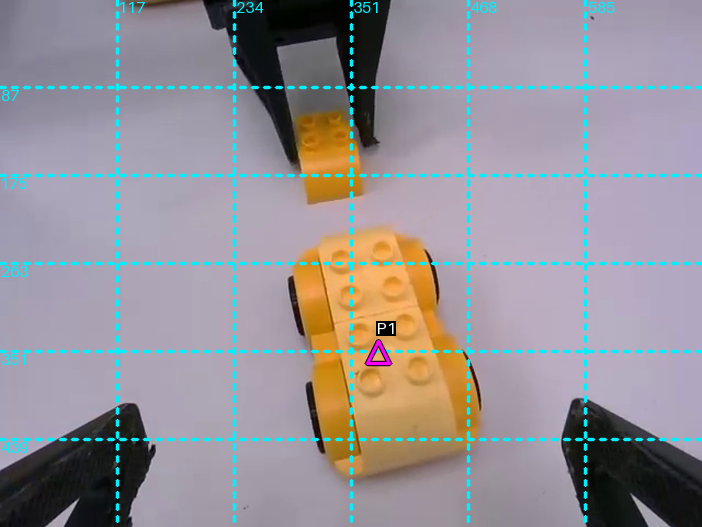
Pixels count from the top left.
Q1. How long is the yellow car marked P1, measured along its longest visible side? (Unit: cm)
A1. about 8.8 cm

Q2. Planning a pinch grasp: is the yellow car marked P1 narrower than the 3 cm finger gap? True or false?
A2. false

